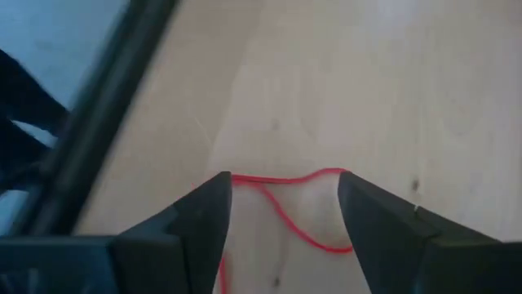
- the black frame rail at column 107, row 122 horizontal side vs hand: left
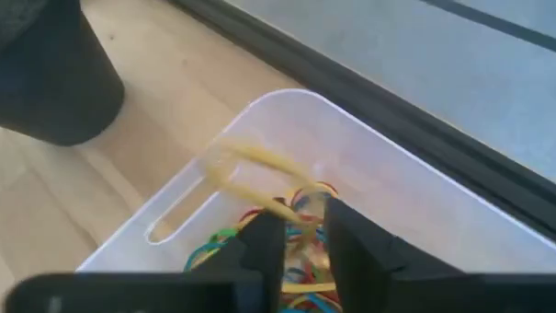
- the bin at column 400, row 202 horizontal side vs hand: right
